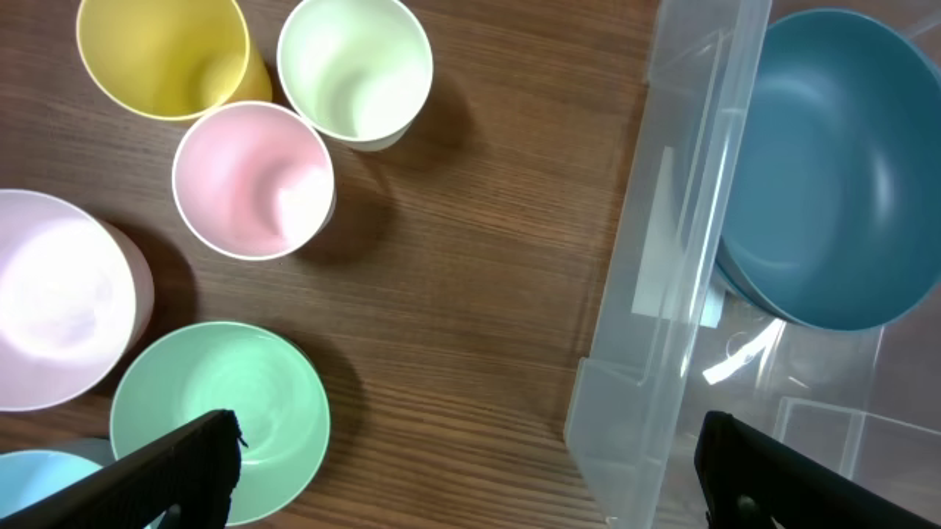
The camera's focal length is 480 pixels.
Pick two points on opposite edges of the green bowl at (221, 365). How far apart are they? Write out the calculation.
Physical size ≈ 12.0 cm
Opposite edges: (137, 360), (317, 468)
Size in the image = √((317 - 137)² + (468 - 360)²) = 210 px
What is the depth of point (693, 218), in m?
0.22
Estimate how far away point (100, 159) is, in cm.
29.9
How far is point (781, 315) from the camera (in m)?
0.32
